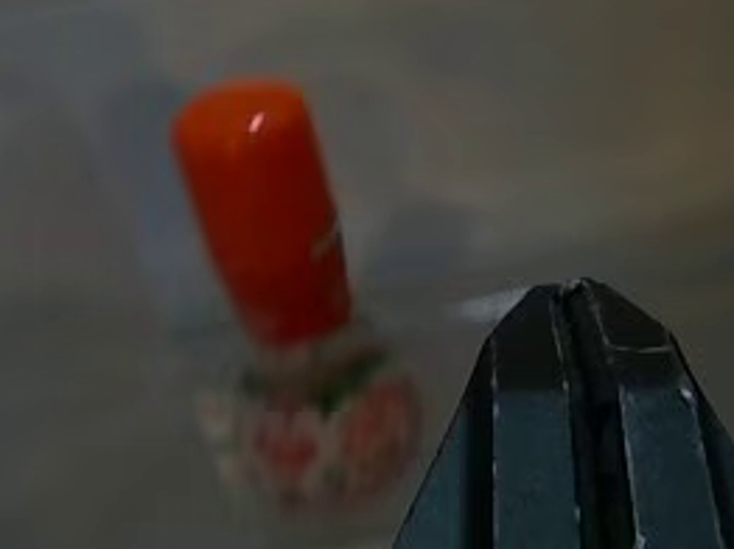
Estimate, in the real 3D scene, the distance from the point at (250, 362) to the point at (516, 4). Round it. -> 5 inches
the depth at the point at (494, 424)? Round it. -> 3 inches
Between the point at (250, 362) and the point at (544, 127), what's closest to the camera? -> the point at (250, 362)
